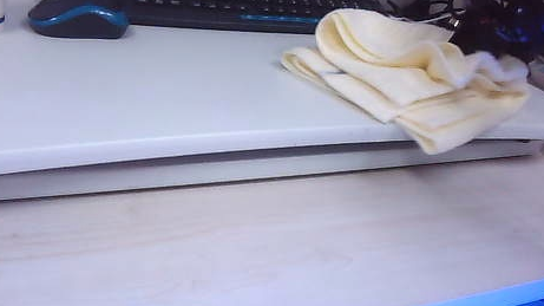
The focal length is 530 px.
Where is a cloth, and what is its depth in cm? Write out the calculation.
Position in the image: (401, 71)
Edge pixels: (324, 17), (499, 122)
Size in pixels = √((499 - 324)² + (122 - 17)²) = 204 px
Real size ≈ 19.5 cm
Distance from the camera = focal length × real size / size in pixels = 530 × 19.5 / 204 = 50.7 cm
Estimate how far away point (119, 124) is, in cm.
38.5
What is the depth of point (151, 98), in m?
0.43
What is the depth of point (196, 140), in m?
0.40
